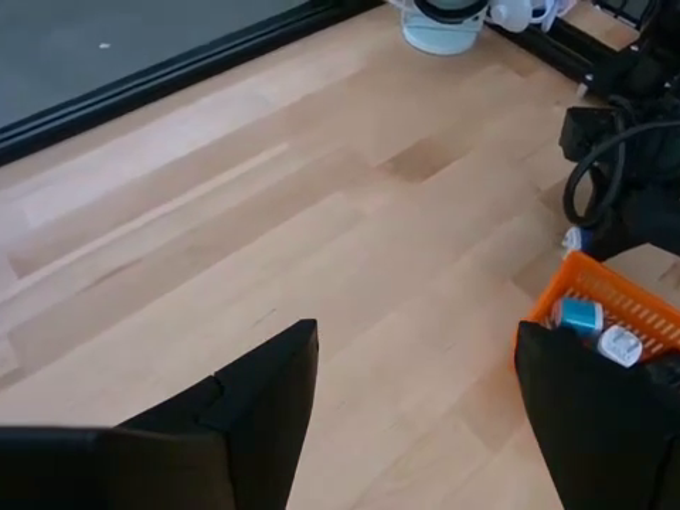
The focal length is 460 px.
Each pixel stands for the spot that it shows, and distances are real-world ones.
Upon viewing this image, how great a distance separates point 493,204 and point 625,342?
0.191 m

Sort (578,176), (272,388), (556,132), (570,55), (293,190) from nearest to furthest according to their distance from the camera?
(272,388)
(578,176)
(293,190)
(556,132)
(570,55)

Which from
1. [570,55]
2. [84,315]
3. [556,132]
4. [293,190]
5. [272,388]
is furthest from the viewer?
[570,55]

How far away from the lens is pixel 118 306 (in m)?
0.418

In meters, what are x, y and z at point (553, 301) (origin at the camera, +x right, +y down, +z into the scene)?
(0.187, 0.040, 0.388)

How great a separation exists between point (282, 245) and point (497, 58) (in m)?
0.418

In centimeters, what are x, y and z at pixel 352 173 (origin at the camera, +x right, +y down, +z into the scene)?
(1.4, -8.9, 50.5)

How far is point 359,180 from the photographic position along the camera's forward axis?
1.638ft

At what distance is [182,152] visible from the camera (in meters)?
0.519

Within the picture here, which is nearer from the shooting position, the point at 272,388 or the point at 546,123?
the point at 272,388

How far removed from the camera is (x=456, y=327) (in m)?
0.406

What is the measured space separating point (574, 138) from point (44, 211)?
0.503 meters

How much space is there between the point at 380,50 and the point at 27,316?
51.4cm

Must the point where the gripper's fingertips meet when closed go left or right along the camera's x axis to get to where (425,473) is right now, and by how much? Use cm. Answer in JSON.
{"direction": "right", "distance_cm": 4.7}

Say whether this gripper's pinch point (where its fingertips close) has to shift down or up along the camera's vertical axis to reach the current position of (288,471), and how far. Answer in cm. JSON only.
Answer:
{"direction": "down", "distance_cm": 2.0}

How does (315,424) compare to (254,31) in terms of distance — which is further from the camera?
(254,31)

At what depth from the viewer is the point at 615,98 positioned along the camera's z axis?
1.757ft

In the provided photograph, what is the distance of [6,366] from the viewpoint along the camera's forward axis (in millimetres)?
388

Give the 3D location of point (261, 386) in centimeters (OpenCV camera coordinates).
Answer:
(-1.2, 2.0, 7.2)

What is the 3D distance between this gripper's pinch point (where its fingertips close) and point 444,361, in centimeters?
29.8

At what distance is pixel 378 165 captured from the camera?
51.3cm

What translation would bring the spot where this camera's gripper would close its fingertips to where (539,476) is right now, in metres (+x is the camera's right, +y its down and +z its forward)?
(0.135, 0.151, 0.230)

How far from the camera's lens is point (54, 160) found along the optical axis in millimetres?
509

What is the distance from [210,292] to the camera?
425 mm

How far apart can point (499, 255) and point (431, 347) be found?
12.4 cm

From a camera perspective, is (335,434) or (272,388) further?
(335,434)

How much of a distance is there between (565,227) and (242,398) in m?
0.473
